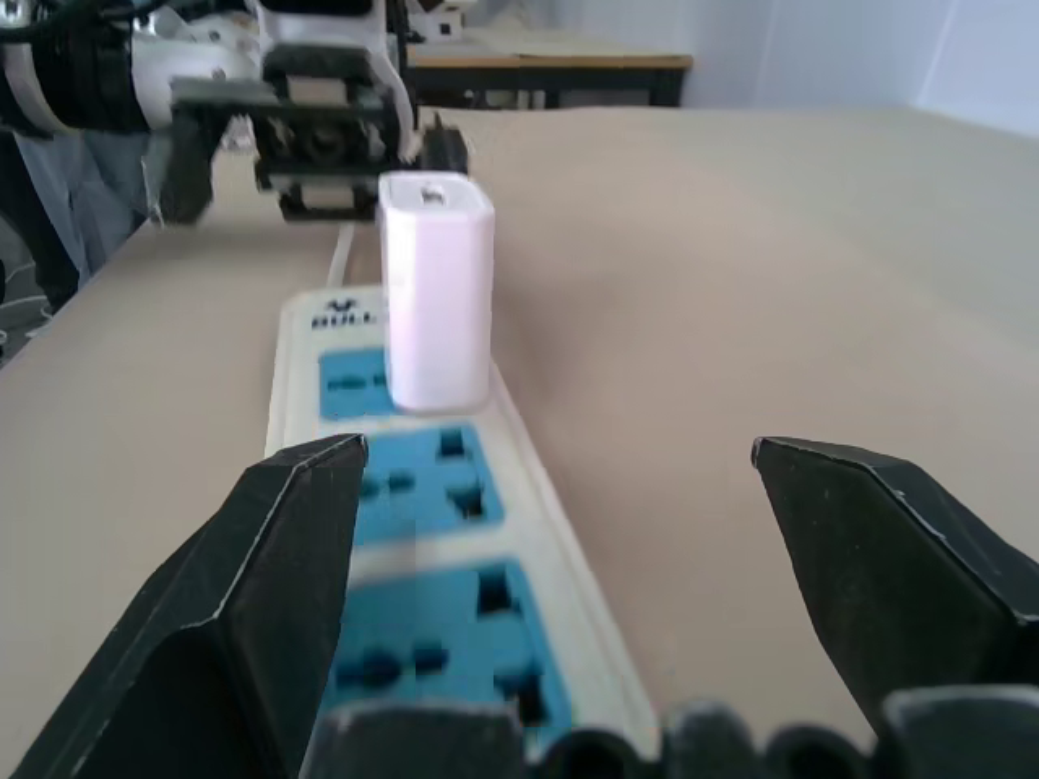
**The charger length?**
~2.4 inches

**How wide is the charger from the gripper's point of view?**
~1.0 inches

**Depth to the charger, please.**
~5.9 inches

